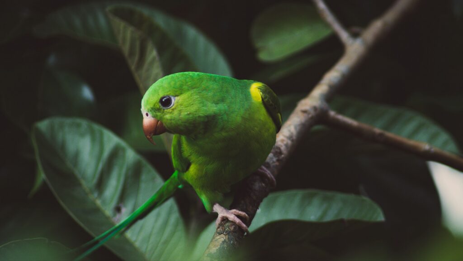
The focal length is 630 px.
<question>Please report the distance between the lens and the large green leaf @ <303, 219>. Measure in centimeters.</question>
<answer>about 38.8 cm</answer>
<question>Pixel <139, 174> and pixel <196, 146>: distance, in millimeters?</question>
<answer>about 80 mm</answer>
